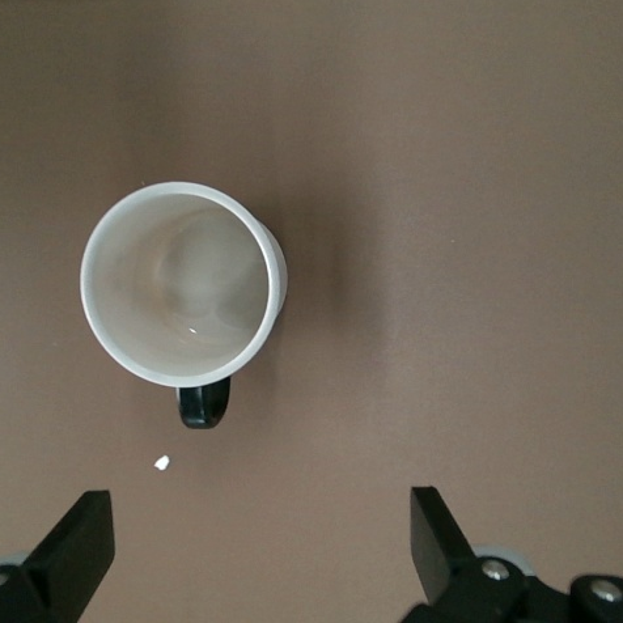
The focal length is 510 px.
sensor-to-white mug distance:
32 centimetres.
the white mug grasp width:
9 centimetres.
